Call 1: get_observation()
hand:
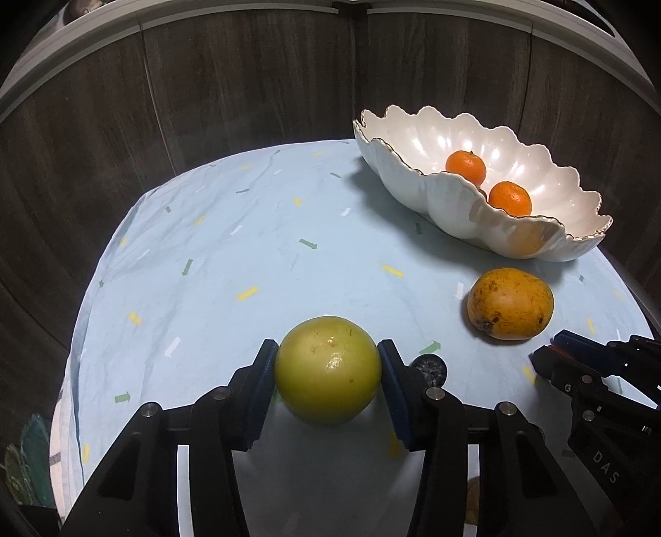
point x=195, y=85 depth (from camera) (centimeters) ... 27
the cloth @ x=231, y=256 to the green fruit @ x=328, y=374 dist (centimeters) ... 13
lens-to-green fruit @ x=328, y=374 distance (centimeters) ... 9
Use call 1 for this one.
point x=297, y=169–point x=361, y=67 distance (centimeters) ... 40
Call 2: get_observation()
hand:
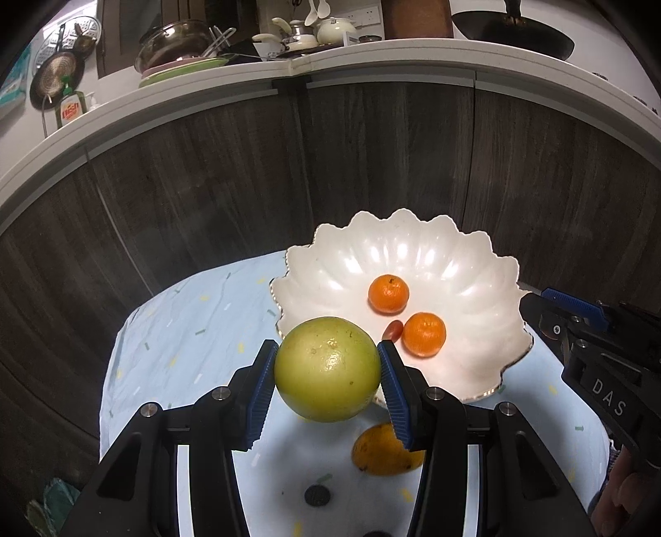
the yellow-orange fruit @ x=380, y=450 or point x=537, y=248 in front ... yellow-orange fruit @ x=380, y=450
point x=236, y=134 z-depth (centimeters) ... 41
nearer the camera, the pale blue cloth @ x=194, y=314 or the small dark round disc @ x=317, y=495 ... small dark round disc
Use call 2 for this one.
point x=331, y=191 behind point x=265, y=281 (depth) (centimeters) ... 21
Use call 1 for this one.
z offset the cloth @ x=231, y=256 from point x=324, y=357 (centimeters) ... 9
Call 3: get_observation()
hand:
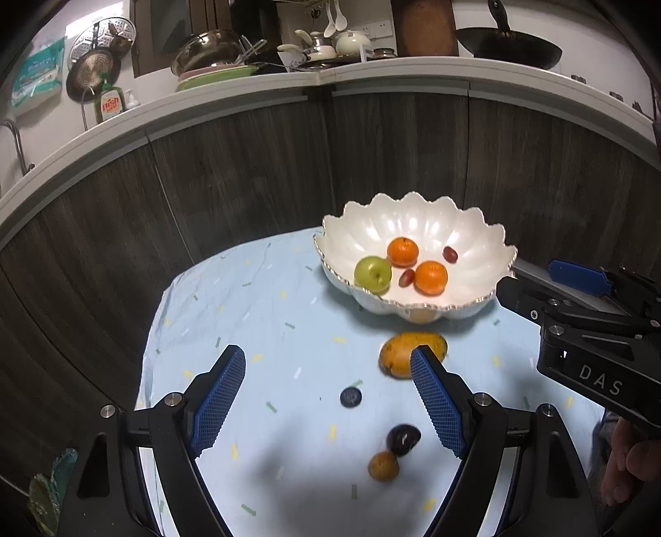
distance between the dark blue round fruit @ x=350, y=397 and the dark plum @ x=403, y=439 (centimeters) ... 7
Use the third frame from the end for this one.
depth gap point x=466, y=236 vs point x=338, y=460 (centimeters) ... 6
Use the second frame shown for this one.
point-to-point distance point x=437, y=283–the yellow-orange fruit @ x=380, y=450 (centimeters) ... 23
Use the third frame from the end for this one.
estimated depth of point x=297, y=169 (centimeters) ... 28
